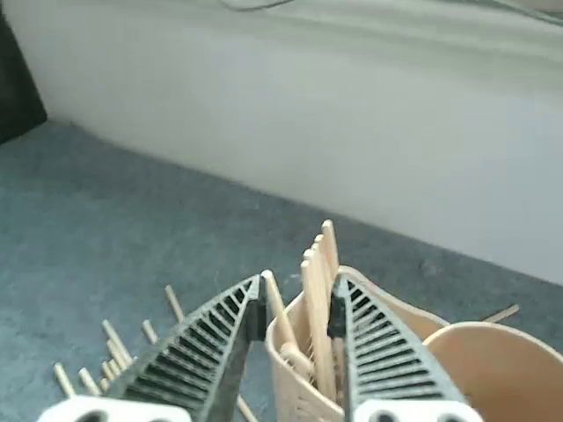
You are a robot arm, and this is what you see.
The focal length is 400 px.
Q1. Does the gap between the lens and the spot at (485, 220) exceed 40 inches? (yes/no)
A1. no

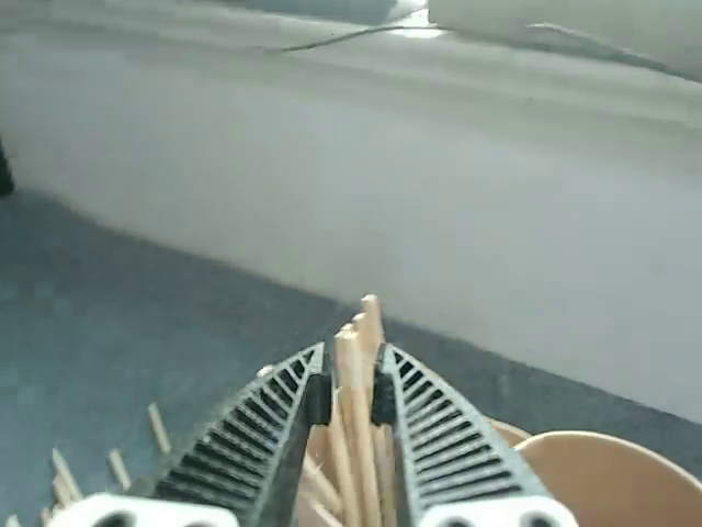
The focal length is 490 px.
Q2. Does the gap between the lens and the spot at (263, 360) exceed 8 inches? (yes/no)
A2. yes

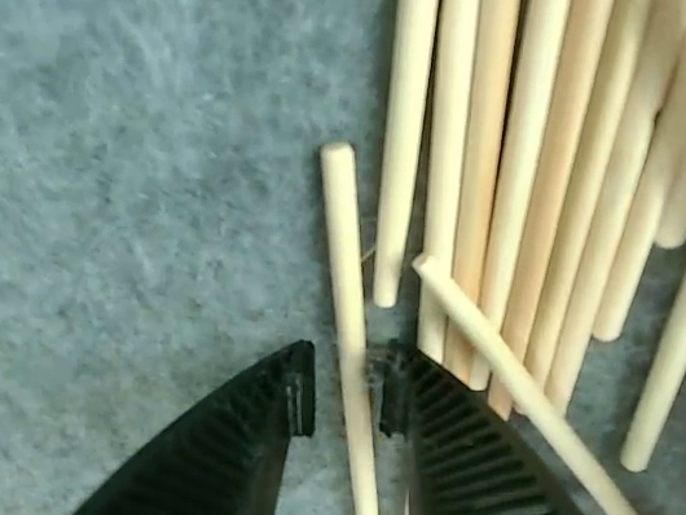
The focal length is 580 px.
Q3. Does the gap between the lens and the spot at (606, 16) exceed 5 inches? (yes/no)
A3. no

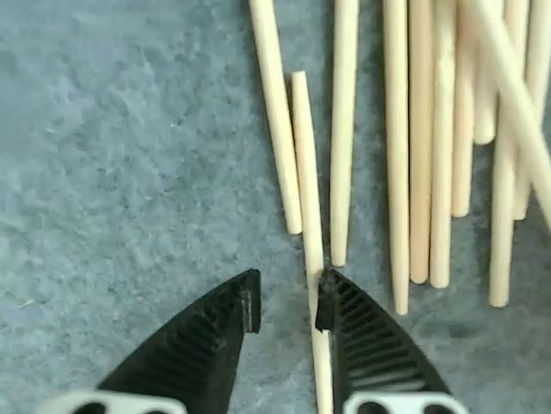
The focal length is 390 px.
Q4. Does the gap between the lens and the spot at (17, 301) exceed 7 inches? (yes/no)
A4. no

